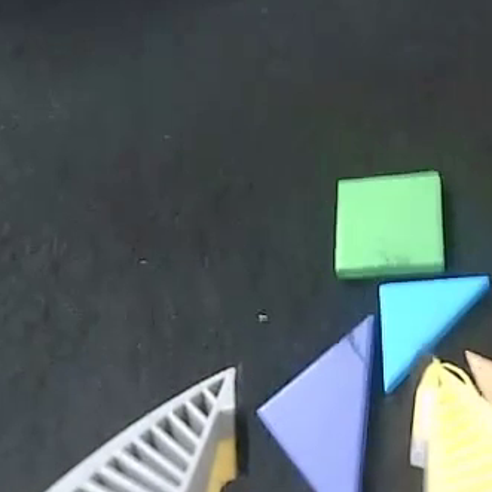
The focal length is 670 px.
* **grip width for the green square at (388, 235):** 3.4 centimetres
